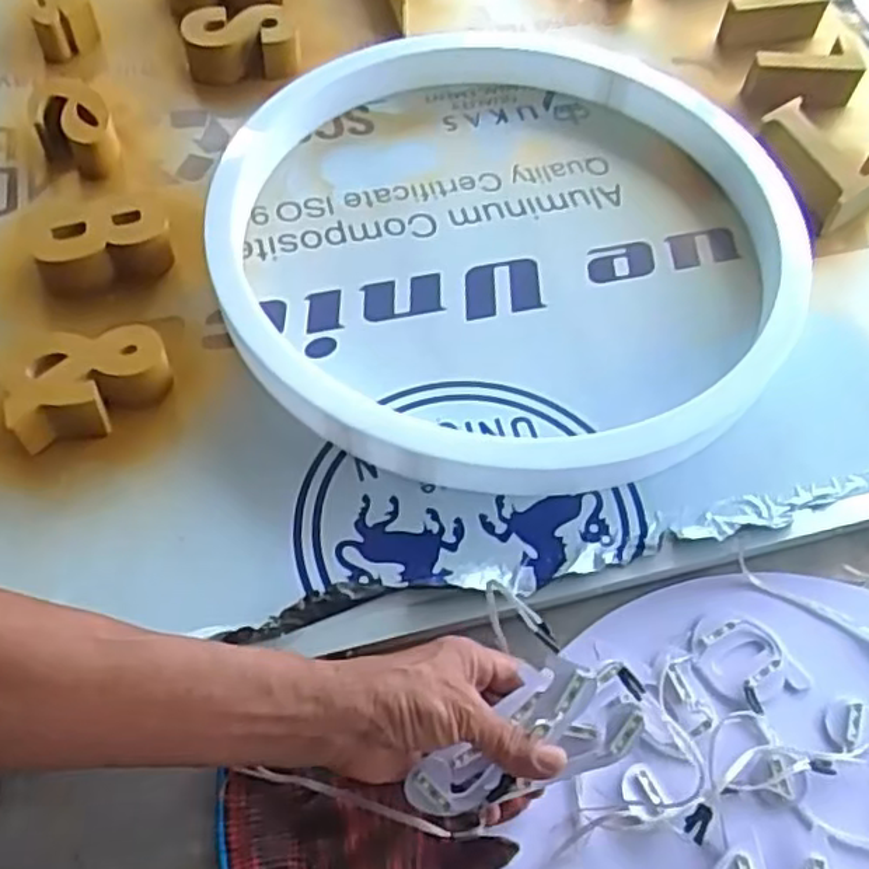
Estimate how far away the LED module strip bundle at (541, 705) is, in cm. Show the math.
Edges: (403, 786), (639, 701)
Actual size ≈ 14.0 cm
Apparent size = √((639 − 403)² + (786 − 701)²) = 251 px
Focal length ≈ 820 px
Depth = focal length × actual size ÷ apparent size = 820 × 14.0 ÷ 251 = 45.7 cm
